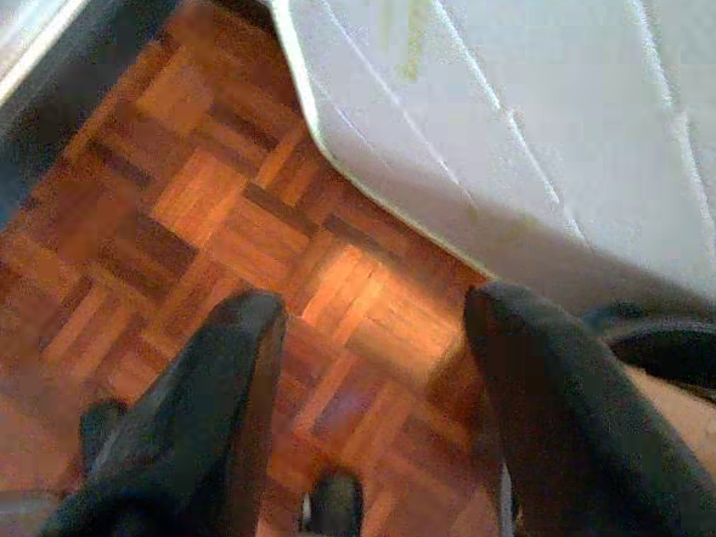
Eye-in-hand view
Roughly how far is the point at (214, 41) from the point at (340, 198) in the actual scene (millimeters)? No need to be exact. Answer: 316 mm
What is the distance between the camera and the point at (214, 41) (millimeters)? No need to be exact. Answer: 756 mm
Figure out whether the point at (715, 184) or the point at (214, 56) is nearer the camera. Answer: the point at (715, 184)
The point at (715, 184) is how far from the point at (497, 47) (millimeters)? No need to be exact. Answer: 151 mm
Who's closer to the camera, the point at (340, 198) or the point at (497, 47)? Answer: the point at (497, 47)
